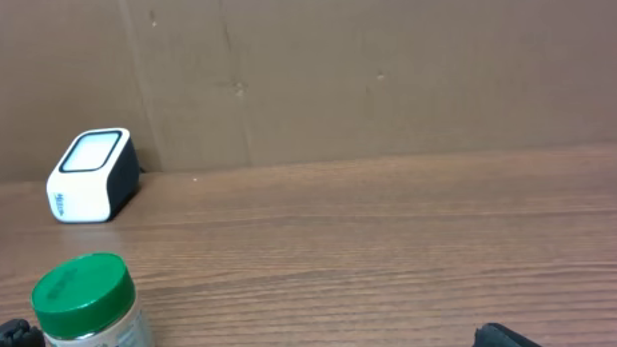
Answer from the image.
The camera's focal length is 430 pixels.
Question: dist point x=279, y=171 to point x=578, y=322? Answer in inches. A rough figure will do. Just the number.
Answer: 15

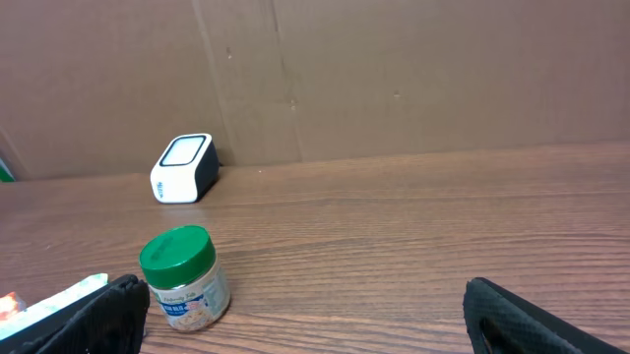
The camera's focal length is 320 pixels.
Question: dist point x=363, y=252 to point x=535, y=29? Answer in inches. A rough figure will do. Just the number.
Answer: 17

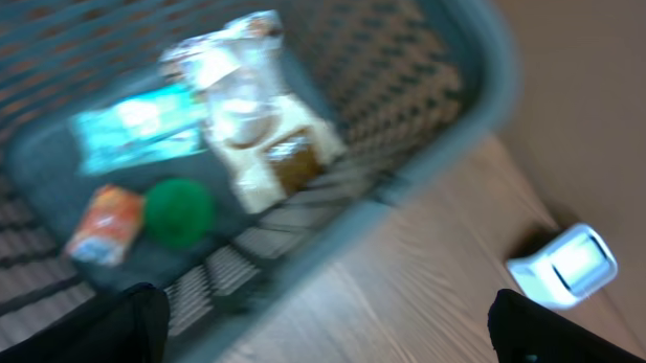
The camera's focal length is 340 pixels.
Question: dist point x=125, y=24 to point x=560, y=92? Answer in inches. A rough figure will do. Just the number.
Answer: 23

